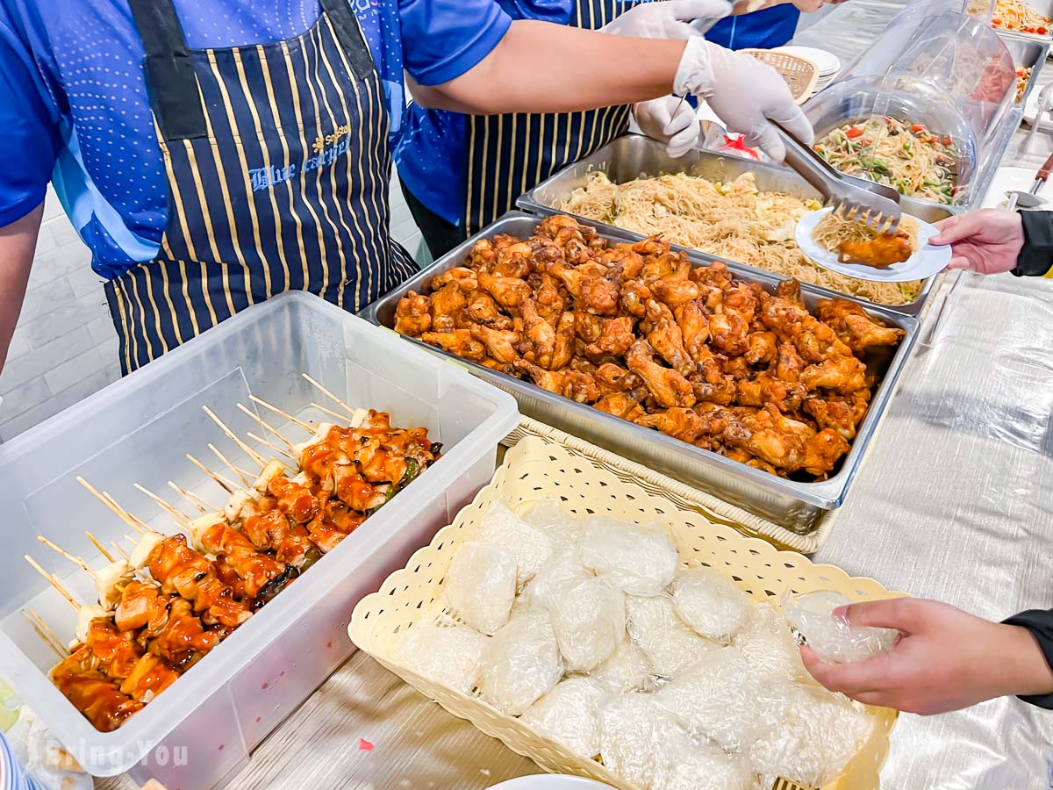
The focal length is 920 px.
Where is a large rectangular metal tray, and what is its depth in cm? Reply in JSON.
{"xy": [656, 443], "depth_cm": 82.8}
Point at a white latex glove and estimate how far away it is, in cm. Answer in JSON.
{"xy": [742, 95], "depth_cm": 113.8}
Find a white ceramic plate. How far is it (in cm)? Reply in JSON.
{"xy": [863, 272], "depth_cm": 101.5}
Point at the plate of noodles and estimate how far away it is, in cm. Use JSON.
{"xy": [870, 247], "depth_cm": 102.7}
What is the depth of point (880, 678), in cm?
61.8
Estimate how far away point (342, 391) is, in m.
0.93
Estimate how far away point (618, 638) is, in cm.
70.9
